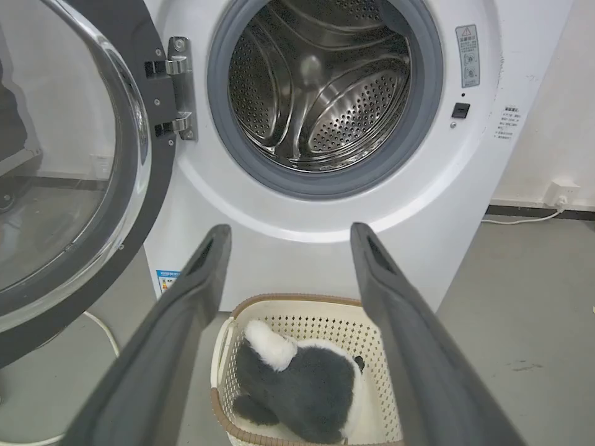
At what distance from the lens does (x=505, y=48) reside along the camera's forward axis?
0.38m

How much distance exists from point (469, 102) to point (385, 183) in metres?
0.17

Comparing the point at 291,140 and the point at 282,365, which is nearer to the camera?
the point at 282,365

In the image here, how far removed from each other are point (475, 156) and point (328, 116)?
428 millimetres

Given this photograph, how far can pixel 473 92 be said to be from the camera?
1.403 feet

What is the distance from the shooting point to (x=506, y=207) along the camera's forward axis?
3.714ft

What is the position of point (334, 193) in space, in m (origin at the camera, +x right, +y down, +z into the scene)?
(0.064, -0.050, 0.523)

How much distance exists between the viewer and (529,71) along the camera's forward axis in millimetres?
394

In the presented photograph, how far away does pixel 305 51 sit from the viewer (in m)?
0.72

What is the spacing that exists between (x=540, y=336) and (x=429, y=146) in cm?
58.4

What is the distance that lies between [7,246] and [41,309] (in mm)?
95

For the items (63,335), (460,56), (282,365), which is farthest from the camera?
(63,335)

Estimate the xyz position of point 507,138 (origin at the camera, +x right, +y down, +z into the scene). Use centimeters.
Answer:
(31.7, -12.7, 44.5)

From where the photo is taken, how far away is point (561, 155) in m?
1.02

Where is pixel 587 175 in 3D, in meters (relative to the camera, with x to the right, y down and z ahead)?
(1.069, -0.174, 1.064)

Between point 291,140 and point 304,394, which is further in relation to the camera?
point 291,140

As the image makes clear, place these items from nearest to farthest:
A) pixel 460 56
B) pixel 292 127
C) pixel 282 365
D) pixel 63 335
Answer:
1. pixel 460 56
2. pixel 282 365
3. pixel 63 335
4. pixel 292 127

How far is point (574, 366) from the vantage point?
2.095ft

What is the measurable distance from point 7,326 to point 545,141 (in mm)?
1367

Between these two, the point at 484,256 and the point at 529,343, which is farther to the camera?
the point at 484,256

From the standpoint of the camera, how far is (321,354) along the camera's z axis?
1.598ft

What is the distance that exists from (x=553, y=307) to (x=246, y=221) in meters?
0.83

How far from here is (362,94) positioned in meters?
0.74
